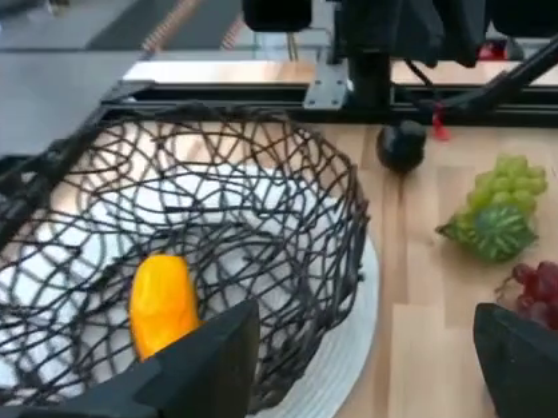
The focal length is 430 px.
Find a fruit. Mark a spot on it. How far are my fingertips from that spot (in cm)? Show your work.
Where the fingertips would meet: pixel (369, 320), depth ≈ 11.0 cm
Fruit: pixel (163, 301), depth ≈ 30.2 cm
Forward = object depth − fingertip depth = 30.2 − 11.0 = 19.2 cm
Right of the fingertips ≈ -12.6 cm
Down from the fingertips ≈ 2.1 cm
Straight-line distance = √(forward² + right² + down²) = √(19.2² + (-12.6)² + 2.1²) = 23.1 cm
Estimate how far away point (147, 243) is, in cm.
41.9
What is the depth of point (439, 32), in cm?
18.1
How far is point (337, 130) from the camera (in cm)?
54.5
